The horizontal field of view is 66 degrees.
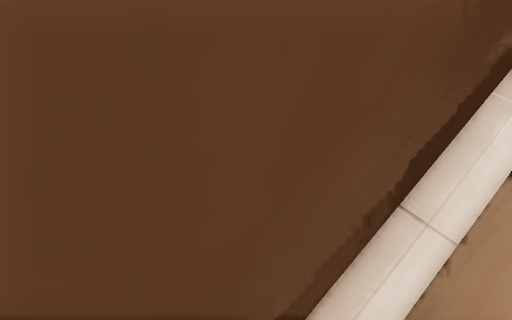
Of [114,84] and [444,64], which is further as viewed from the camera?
[444,64]

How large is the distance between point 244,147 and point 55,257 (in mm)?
61

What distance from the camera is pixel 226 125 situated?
0.109 m

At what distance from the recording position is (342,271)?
1.846 ft

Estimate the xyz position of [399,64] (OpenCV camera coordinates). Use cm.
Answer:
(7.2, -4.8, 19.6)

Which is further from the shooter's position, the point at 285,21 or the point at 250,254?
the point at 250,254

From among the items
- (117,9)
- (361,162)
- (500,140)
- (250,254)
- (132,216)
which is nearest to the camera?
(117,9)

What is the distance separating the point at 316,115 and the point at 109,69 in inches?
3.83

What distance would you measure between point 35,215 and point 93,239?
2.0cm

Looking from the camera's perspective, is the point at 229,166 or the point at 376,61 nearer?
the point at 229,166

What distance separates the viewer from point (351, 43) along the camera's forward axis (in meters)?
0.139

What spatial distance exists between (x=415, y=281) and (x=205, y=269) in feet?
1.633

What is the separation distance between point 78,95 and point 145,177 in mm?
32

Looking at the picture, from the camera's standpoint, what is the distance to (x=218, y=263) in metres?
0.166

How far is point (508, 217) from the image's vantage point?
1.110ft

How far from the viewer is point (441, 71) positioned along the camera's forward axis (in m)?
0.280

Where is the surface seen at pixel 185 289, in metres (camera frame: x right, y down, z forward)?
(-0.028, 0.051, 0.155)

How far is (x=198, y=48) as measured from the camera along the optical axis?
83 mm

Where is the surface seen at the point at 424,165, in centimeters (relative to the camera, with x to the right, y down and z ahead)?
(24.4, 0.8, 56.6)

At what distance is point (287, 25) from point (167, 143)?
4.4cm

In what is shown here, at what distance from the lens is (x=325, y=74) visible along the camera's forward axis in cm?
13.8

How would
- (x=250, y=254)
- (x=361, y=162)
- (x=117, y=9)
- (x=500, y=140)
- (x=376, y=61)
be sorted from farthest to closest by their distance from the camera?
(x=500, y=140), (x=361, y=162), (x=250, y=254), (x=376, y=61), (x=117, y=9)

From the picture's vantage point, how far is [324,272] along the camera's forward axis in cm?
42.8
